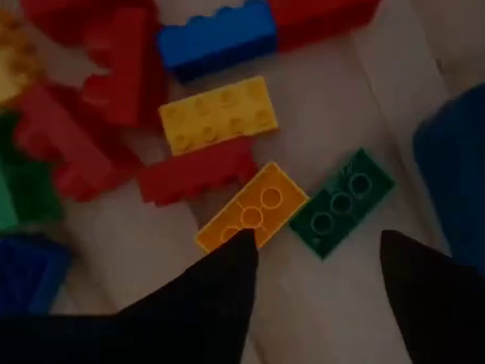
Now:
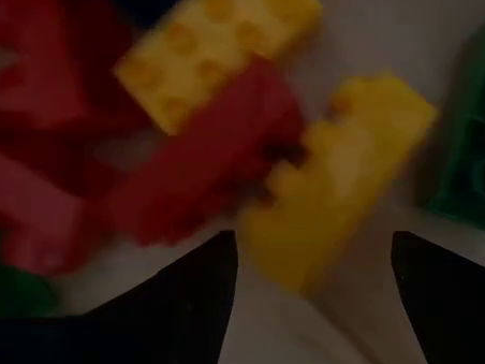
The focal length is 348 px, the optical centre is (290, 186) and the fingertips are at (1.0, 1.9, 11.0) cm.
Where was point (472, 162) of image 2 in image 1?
[315, 211]
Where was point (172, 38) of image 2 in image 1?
[197, 106]
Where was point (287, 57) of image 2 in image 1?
[255, 136]
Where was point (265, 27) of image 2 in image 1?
[247, 123]
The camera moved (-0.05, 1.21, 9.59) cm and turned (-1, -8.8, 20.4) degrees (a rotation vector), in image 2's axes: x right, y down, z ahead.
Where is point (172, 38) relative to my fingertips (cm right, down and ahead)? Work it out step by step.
In image 1: (197, 106)
Lens distortion: small
Corrected for the turn = (197, 106) rotated by (1, 8.8, -20.4) degrees = (229, 130)
Disparity in y = 130 - 38 = 92 px
Pixels from centre = 130 - 186 = -56 px
Depth = (focal length * move down - pixels from centre * move ahead) / disparity = (348 * 1.21 - (-56) * 9.59) / 92 = (421.08 - (-537.04)) / 92 = 958.12 / 92 = 10.4 cm
Right of the camera = (x - centre x) * depth / focal length = (172 - 290) * 10.4 / 348 = -3.5 cm
Down from the camera = (y - centre y) * depth / focal length = (38 - 186) * 10.4 / 348 = -4.4 cm
From the fingertips = (right, down, depth) - fingertips = (-3.5, -4.4, 10.4) - (1.0, 1.9, 11.0) = (-4.5, -6.3, -0.6) cm
Between the fingers? no
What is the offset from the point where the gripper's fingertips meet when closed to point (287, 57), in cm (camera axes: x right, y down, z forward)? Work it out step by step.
In image 1: (255, 136)
Lens distortion: small
Corrected for the turn = (255, 136) rotated by (1, 8.8, -20.4) degrees = (291, 136)
Disparity in y = 136 - 57 = 79 px
Pixels from centre = 136 - 186 = -50 px
Depth = (focal length * move down - pixels from centre * move ahead) / disparity = (348 * 1.21 - (-50) * 9.59) / 79 = (421.08 - (-479.5)) / 79 = 900.58 / 79 = 11.4 cm
Right of the camera = (x - centre x) * depth / focal length = (287 - 290) * 11.4 / 348 = -0.1 cm
Down from the camera = (y - centre y) * depth / focal length = (57 - 186) * 11.4 / 348 = -4.2 cm
From the fingertips = (right, down, depth) - fingertips = (-0.1, -4.2, 11.4) - (1.0, 1.9, 11.0) = (-1.1, -6.1, 0.4) cm
Between the fingers? no
